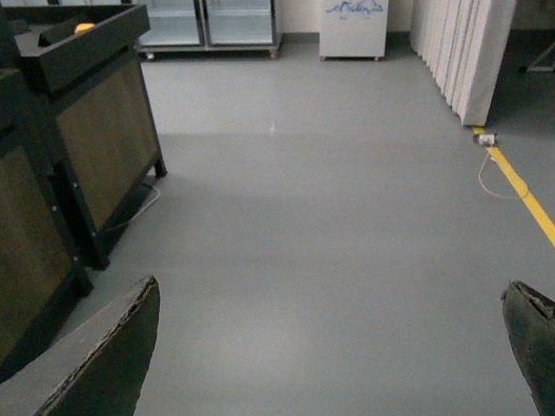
lens-to-spot at pixel <514, 289> distance: 0.095 metres
the spot at pixel <48, 126> depth from viewpoint: 1.116 metres
the spot at pixel <34, 61> behind the spot at pixel <139, 353> (depth): 0.953 metres
the spot at pixel <95, 350> camera depth: 0.075 metres
distance from camera to the spot at pixel <116, 335>: 0.080 metres
